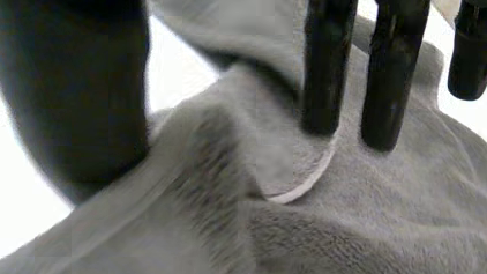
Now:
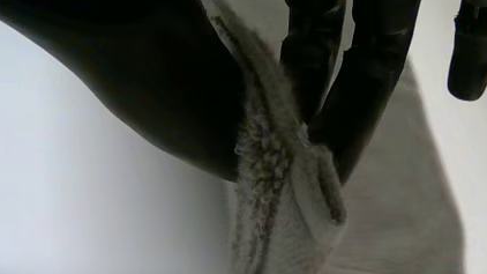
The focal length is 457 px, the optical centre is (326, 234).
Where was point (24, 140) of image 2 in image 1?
out of view
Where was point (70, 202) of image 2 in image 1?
out of view
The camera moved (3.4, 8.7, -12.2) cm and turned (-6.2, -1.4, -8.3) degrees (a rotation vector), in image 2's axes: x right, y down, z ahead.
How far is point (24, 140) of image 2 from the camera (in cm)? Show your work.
In image 1: out of view, so can't triangulate
Depth ≈ 24.1 cm
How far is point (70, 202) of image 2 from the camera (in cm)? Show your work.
In image 1: out of view, so can't triangulate
Depth ≈ 24.1 cm
